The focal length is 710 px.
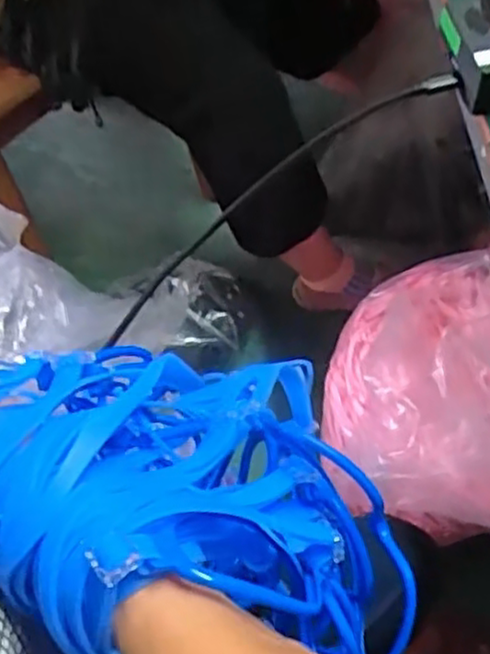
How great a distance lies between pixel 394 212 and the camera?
4.320 feet

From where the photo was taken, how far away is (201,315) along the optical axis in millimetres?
1177

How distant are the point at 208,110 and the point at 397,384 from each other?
0.473 meters

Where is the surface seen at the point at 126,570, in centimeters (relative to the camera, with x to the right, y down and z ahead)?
(-4.2, 8.6, 24.5)

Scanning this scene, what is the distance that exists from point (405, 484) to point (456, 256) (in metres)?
0.360

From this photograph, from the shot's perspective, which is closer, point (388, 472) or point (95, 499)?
point (95, 499)

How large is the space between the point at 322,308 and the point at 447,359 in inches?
17.87

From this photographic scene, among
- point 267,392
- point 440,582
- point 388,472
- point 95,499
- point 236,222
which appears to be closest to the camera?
point 95,499

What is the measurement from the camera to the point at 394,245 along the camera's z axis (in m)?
1.308

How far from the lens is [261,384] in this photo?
1.325 ft

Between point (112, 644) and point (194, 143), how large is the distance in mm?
961

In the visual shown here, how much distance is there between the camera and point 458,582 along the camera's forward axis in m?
0.898

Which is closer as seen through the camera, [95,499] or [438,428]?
[95,499]

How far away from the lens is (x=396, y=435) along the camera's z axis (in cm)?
82.1

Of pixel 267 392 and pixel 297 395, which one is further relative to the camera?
pixel 297 395

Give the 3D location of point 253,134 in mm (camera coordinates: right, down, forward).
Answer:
(15, -278, 1111)

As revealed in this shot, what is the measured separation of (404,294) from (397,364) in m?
0.160

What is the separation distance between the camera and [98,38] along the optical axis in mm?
952

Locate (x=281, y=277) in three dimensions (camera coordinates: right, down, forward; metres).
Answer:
(0.067, -0.084, 1.293)

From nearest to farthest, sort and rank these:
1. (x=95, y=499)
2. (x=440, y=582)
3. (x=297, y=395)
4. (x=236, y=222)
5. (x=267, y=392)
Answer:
(x=95, y=499) → (x=267, y=392) → (x=297, y=395) → (x=440, y=582) → (x=236, y=222)

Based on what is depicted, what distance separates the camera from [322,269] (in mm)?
1245

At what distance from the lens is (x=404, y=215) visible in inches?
51.28

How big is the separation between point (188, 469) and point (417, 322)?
2.226 ft
